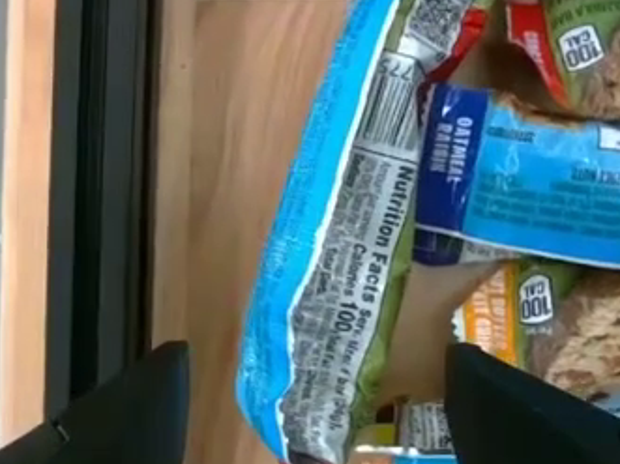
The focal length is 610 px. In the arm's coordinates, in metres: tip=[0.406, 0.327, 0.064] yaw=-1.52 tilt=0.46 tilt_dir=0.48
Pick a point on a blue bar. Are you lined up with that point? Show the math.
Blue bar: pixel (343, 240)
Going straight down, the gripper lands at: (327, 359)
Offset right in the picture ≈ 0.004 m
Offset up in the picture ≈ 0.024 m
Picture right, in the arm's axes = (cos(yaw), sin(yaw)) = (cos(-1.52), sin(-1.52)) = (0.051, -0.999)
Picture up, in the arm's axes = (-sin(yaw), cos(yaw)) = (0.999, 0.051)
Move = offset right × picture right + offset up × picture up = 0.004 × (0.051, -0.999) + 0.024 × (0.999, 0.051) = (0.024, -0.003) m
Target = tip + move = (0.406, 0.327) + (0.024, -0.003) = (0.430, 0.324) m
Length of the move = √(0.024² + (-0.003)²) = 0.024 m
Lined up (within 0.02 m)? 0.024 ≥ 0.02, so no
